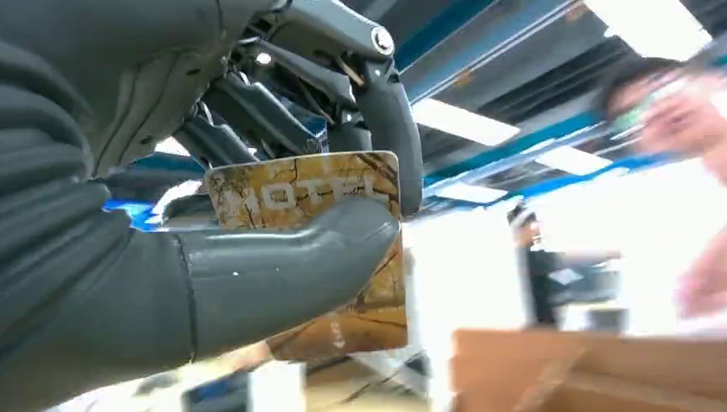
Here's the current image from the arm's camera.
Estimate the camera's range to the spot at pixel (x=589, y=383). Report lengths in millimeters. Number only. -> 156
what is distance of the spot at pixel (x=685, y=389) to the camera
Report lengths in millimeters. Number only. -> 140
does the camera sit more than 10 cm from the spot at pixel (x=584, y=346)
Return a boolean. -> True
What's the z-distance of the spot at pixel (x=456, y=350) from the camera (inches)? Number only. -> 9.4
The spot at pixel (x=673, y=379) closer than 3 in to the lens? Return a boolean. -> False
